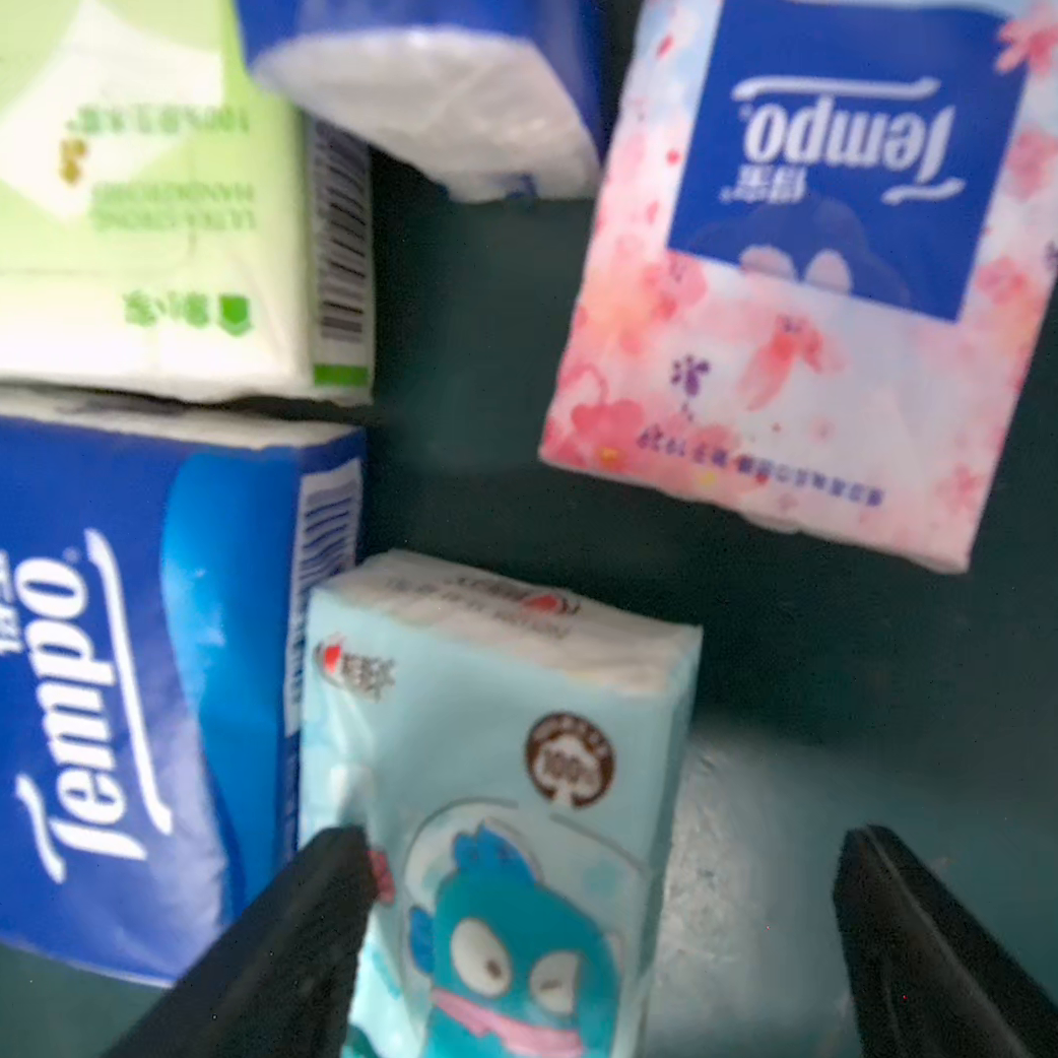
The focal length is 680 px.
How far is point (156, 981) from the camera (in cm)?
9.5
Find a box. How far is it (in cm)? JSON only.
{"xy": [143, 533], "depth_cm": 8.6}
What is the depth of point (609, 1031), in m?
0.084
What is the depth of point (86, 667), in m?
0.089
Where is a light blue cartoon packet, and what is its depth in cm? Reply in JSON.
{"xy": [496, 702], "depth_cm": 8.3}
